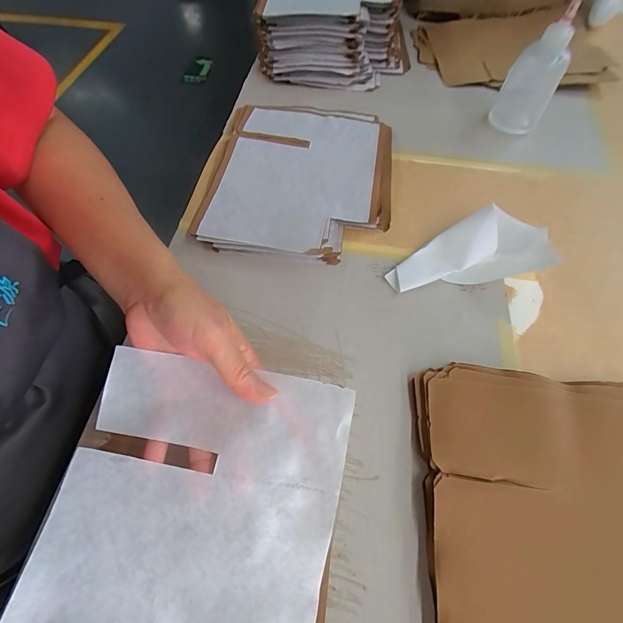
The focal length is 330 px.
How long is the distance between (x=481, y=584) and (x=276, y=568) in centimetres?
13.7

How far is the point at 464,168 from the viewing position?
441mm

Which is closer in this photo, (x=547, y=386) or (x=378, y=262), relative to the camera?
(x=547, y=386)

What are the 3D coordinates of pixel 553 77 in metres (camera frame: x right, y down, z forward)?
(0.308, -0.299, 0.426)

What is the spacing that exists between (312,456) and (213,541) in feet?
0.274

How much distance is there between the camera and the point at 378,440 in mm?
281

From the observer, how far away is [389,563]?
0.789ft

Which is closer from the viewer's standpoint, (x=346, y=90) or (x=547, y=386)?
(x=547, y=386)

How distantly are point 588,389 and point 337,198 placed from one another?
30.1 centimetres

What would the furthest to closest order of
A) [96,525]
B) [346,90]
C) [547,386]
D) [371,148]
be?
[346,90], [371,148], [547,386], [96,525]

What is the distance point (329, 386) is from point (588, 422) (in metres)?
0.211

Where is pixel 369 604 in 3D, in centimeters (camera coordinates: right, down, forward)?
(4.0, 20.1, 22.9)

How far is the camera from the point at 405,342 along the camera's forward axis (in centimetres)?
32.2

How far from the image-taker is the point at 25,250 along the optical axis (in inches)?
9.37

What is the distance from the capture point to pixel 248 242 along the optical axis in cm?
35.2

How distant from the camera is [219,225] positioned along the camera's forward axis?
1.174 ft

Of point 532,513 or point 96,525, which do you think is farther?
point 532,513

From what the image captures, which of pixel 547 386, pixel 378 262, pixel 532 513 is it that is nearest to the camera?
pixel 532 513

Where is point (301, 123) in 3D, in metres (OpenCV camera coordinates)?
(-0.013, -0.252, 0.449)

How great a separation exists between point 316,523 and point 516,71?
0.585 m

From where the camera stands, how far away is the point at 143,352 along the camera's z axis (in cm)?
24.5

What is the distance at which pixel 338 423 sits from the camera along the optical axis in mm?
234

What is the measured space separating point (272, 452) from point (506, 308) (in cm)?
26.7
